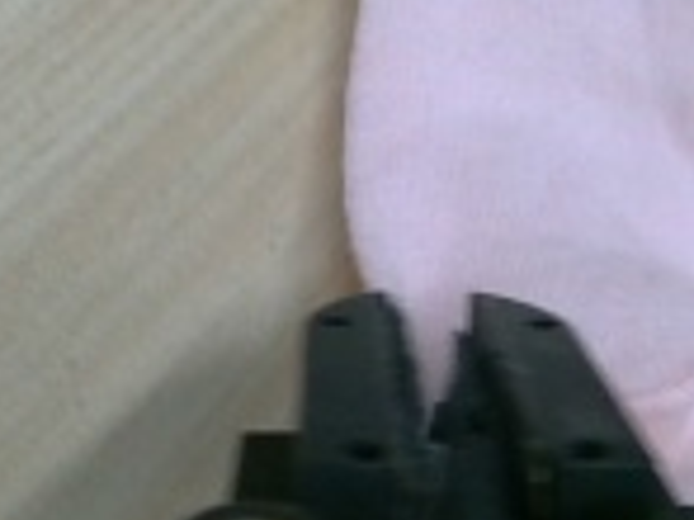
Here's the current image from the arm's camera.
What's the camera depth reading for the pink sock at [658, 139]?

12.0 centimeters

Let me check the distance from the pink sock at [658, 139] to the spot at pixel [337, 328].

5.1 centimeters

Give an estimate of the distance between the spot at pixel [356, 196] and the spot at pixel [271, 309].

1.8 centimeters

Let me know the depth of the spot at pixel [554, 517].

7.3 centimeters

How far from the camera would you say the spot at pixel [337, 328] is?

9.1 centimeters

